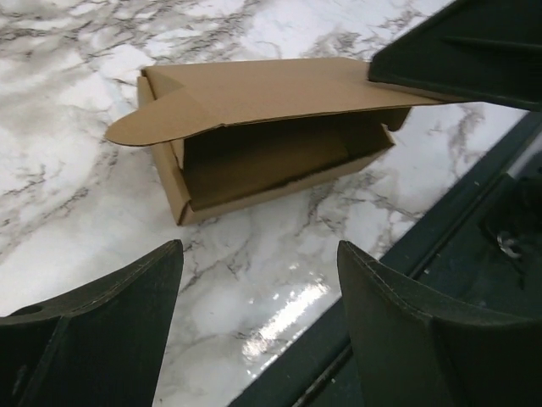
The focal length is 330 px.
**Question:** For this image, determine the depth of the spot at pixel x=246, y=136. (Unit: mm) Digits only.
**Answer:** 277

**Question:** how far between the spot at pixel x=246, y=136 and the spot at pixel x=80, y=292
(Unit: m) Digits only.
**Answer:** 0.207

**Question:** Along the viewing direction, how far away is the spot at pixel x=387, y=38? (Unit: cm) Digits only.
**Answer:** 41.5

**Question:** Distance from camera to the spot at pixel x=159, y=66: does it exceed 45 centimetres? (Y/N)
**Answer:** N.

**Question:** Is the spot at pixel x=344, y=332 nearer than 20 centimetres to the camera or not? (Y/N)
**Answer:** N.

